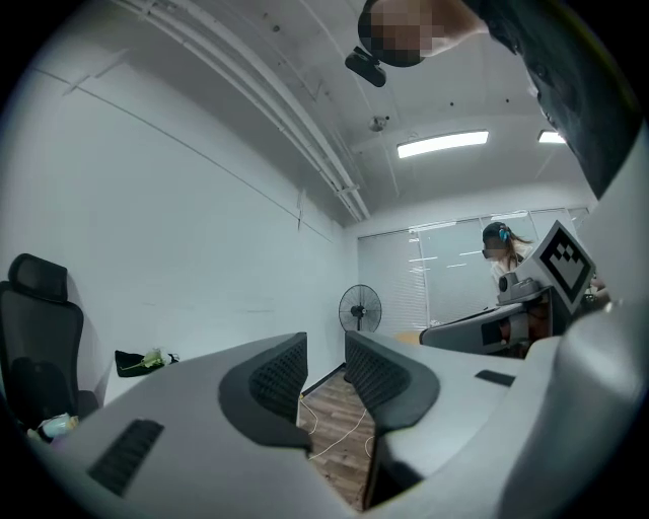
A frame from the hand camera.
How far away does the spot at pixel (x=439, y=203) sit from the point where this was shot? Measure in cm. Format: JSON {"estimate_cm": 229.3}
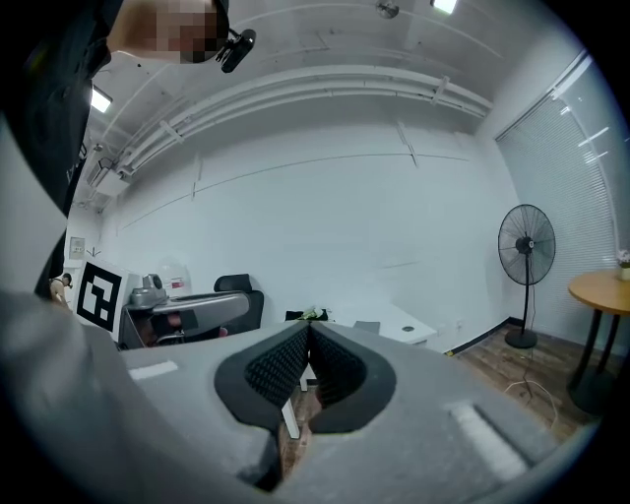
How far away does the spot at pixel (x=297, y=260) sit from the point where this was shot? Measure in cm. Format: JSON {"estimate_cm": 127.6}
